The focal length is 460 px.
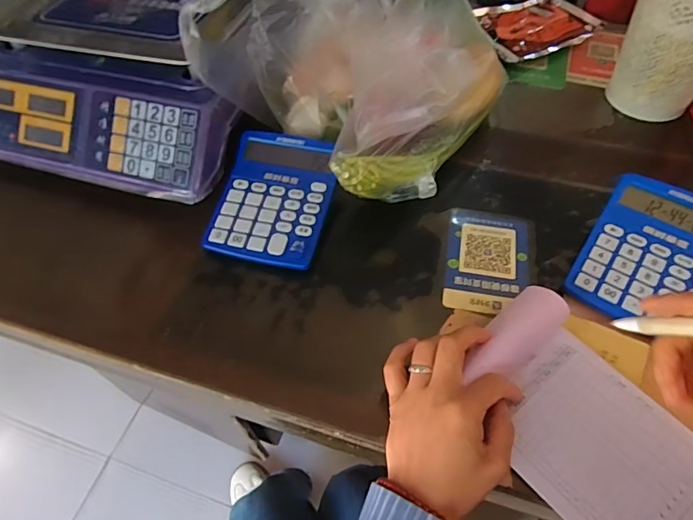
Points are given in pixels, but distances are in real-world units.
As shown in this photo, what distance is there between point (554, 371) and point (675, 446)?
0.098m

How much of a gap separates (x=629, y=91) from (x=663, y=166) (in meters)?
0.107

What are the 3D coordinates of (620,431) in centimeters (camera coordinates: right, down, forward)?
(21.7, 13.5, 36.7)

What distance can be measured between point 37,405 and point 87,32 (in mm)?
986

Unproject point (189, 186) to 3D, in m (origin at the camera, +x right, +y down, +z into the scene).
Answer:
(-0.166, -0.077, 0.489)

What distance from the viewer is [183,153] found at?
48.5 cm

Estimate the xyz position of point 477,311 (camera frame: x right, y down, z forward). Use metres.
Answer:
(0.124, 0.048, 0.439)

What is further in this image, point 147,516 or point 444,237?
point 147,516

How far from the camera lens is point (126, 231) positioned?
0.522 metres

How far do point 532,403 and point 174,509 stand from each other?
944 millimetres

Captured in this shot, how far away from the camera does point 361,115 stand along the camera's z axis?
17.80 inches

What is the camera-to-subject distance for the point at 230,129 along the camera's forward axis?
50.8 cm

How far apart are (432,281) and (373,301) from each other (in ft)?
0.205

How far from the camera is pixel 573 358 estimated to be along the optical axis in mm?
396

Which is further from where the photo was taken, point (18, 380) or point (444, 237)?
point (18, 380)

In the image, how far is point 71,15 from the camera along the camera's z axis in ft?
1.746

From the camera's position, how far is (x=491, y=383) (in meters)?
0.347

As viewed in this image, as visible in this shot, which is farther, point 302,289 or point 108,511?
point 108,511

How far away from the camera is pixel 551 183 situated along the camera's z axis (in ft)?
1.730

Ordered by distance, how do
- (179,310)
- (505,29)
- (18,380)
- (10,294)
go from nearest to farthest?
(179,310), (10,294), (505,29), (18,380)

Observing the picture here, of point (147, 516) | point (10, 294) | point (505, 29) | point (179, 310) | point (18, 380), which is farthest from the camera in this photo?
point (18, 380)

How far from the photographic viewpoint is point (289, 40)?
1.403ft

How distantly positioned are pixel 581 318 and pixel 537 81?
365 mm
